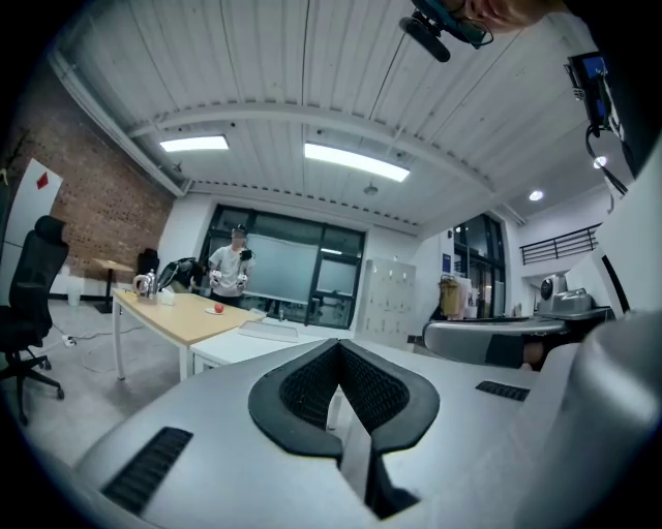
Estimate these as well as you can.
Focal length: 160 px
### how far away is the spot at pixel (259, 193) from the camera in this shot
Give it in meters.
~2.874 meters.

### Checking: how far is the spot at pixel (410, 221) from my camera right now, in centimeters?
~322.3 centimeters.

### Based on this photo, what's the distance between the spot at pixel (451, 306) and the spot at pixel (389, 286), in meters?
~1.458 meters.

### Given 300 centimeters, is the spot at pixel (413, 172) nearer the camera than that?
Yes.

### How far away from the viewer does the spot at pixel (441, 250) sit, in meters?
~3.454 meters.

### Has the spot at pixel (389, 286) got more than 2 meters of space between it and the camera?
Yes.

